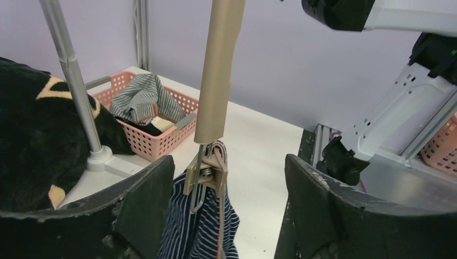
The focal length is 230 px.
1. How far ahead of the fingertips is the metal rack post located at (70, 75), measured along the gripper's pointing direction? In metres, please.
0.225
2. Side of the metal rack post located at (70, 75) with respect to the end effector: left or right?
left
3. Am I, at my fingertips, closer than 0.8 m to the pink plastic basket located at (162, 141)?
yes
